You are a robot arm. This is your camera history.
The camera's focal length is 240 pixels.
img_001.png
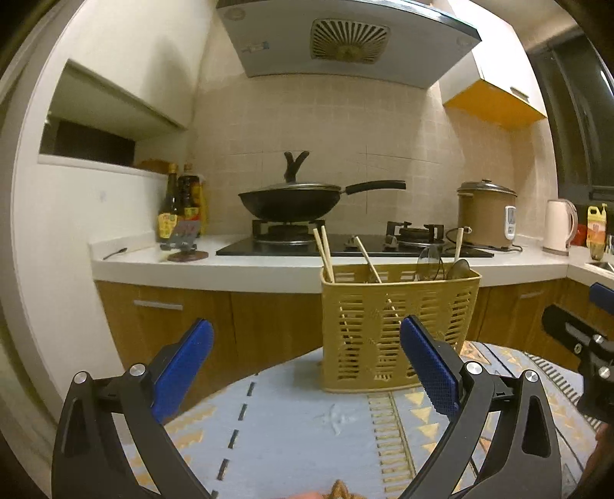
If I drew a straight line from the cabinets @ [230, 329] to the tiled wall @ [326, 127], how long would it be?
88.7 cm

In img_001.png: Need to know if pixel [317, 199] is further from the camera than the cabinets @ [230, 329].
yep

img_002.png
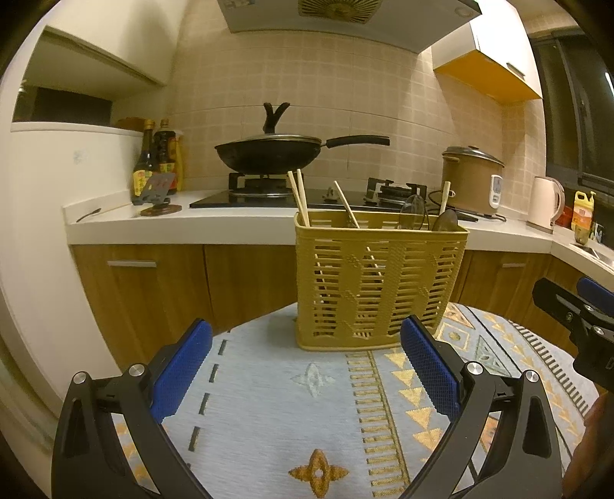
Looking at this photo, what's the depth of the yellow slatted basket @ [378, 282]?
22.4 cm

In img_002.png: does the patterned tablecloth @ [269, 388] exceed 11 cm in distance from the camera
yep

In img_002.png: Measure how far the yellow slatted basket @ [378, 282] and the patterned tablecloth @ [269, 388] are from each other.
15.2 cm

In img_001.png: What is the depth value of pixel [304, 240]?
66.6 cm

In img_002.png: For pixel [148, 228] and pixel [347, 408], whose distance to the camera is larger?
pixel [148, 228]

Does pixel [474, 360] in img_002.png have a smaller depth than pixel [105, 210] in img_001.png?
yep

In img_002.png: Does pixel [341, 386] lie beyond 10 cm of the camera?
yep

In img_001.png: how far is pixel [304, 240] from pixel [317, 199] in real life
12.2 cm

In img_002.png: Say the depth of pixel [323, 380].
21.7 cm

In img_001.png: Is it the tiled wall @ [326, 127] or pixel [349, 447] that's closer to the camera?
pixel [349, 447]

